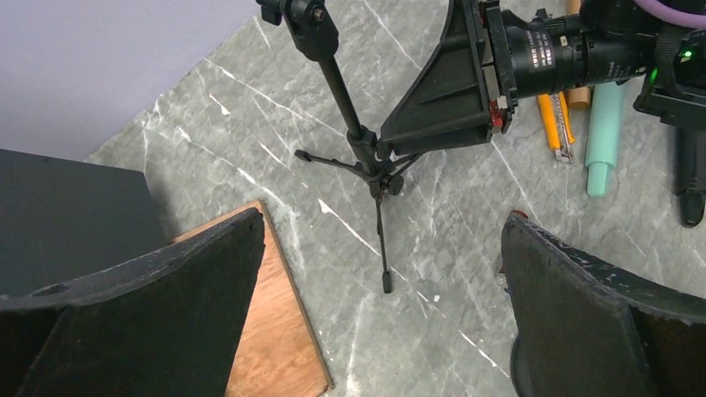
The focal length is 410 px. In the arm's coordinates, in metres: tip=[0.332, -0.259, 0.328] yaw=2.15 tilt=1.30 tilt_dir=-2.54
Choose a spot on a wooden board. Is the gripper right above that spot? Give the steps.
Wooden board: at (278, 366)
Spot straight below the gripper: (417, 304)
Offset right in the image: about -0.141 m
Offset up in the image: about -0.062 m
Image right, in the arm's axes = (cos(yaw), sin(yaw)) = (cos(2.15), sin(2.15)) = (-0.547, 0.837)
Image up, in the arm's axes = (-sin(yaw), cos(yaw)) = (-0.837, -0.547)
Move = offset right * image right + offset up * image up = -0.141 * (-0.547, 0.837) + (-0.062) * (-0.837, -0.547) = (0.129, -0.084) m
Target = tip + move = (0.332, -0.259) + (0.129, -0.084) = (0.461, -0.343) m
Distance to move = sqrt(0.129^2 + (-0.084)^2) = 0.154 m
Lined up (within 0.02 m)? 0.154 >= 0.02, so no
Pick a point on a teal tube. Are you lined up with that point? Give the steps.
Teal tube: at (600, 166)
Spot straight below the gripper: (417, 304)
Offset right in the image: about 0.202 m
Offset up in the image: about 0.140 m
Image right, in the arm's axes = (cos(yaw), sin(yaw)) = (cos(2.15), sin(2.15)) = (-0.547, 0.837)
Image up, in the arm's axes = (-sin(yaw), cos(yaw)) = (-0.837, -0.547)
Move = offset right * image right + offset up * image up = 0.202 * (-0.547, 0.837) + 0.140 * (-0.837, -0.547) = (-0.228, 0.092) m
Target = tip + move = (0.332, -0.259) + (-0.228, 0.092) = (0.104, -0.167) m
Distance to move = sqrt((-0.228)^2 + 0.092^2) = 0.246 m
Lined up (within 0.02 m)? 0.246 >= 0.02, so no
